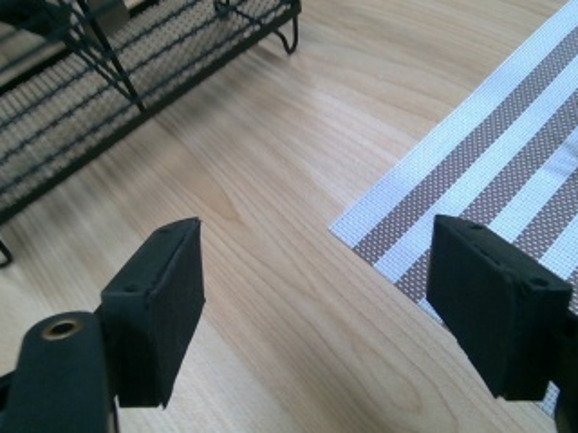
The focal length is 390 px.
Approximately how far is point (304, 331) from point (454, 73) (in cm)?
15.8

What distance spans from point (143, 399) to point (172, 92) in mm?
148

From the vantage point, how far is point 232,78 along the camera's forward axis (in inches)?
9.05

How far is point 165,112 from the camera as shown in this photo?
0.222 m

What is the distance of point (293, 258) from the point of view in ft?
0.550

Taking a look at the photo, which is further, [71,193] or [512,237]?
[71,193]

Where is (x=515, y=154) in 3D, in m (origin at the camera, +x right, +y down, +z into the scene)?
(0.104, -0.029, 0.180)

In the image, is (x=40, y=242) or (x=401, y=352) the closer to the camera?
(x=401, y=352)

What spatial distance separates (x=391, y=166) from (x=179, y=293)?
0.434 ft

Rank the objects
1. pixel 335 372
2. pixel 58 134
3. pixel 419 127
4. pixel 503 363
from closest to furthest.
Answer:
pixel 503 363
pixel 335 372
pixel 419 127
pixel 58 134

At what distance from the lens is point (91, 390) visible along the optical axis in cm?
5.1

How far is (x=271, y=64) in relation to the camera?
0.232m

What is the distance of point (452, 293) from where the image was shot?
0.089 m

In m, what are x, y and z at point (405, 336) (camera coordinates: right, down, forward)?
(0.043, 0.045, 0.146)

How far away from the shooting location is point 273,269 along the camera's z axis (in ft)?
0.546

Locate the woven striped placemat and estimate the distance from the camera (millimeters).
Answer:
(481, 170), 178 millimeters

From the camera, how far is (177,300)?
79 millimetres
